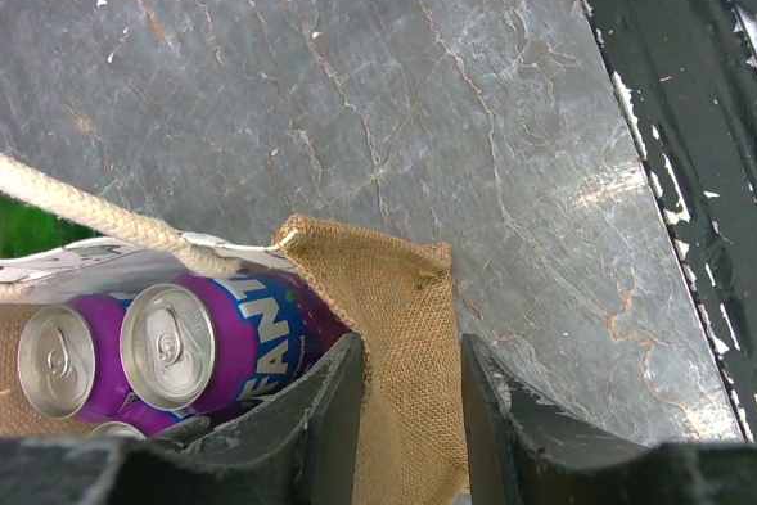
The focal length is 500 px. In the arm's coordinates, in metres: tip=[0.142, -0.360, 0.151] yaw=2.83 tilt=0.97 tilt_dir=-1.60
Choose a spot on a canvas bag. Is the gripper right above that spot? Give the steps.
Canvas bag: pixel (383, 284)
Spot straight below the gripper: (508, 321)
Gap right in the picture ~ -0.041 m
Gap up in the picture ~ 0.019 m
Picture right, in the arm's axes = (cos(yaw), sin(yaw)) = (cos(2.83), sin(2.83)) = (-0.952, 0.307)
Picture up, in the arm's axes = (-sin(yaw), cos(yaw)) = (-0.307, -0.952)
Move = gap right * picture right + gap up * picture up = -0.041 * (-0.952, 0.307) + 0.019 * (-0.307, -0.952) = (0.033, -0.031) m
Target = tip + move = (0.142, -0.360) + (0.033, -0.031) = (0.175, -0.391) m
Length of the move = sqrt(0.033**2 + (-0.031)**2) = 0.045 m
Lined up (within 0.02 m)? 0.045 >= 0.02, so no
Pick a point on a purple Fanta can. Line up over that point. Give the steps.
Purple Fanta can: pixel (70, 369)
Spot straight below the gripper: (508, 321)
Gap right in the picture ~ -0.182 m
Gap up in the picture ~ -0.020 m
Picture right, in the arm's axes = (cos(yaw), sin(yaw)) = (cos(2.83), sin(2.83)) = (-0.952, 0.307)
Picture up, in the arm's axes = (-sin(yaw), cos(yaw)) = (-0.307, -0.952)
Move = gap right * picture right + gap up * picture up = -0.182 * (-0.952, 0.307) + (-0.020) * (-0.307, -0.952) = (0.179, -0.037) m
Target = tip + move = (0.142, -0.360) + (0.179, -0.037) = (0.321, -0.397) m
Length of the move = sqrt(0.179**2 + (-0.037)**2) = 0.183 m
Lined up already (within 0.02 m)? 0.183 >= 0.02, so no
